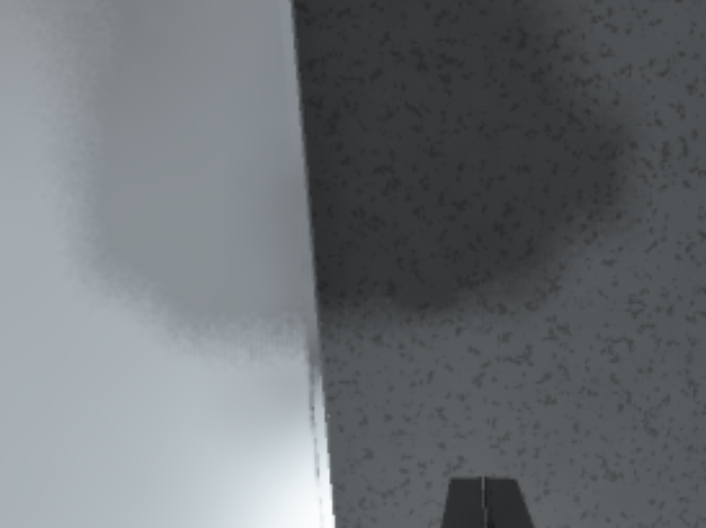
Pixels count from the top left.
Q1. Checking: how far is pixel (258,233) from my camera right now?
A1. ~7.3 in.

Q2. Could you check if pixel (222,60) is closer to the camera than 9 in?
A2. Yep.

Q3. What is the depth value of pixel (96,230)?
A3. ~7.3 in.

Q4. Pixel (197,101) to pixel (96,230), how far?
A4. ~1.7 in.

Q5. 10 in — is pixel (385,225) closer than that to the camera?
A5. Yep.

Q6. I want to know how far pixel (521,21) is from the camera.
A6. ~7.2 in.

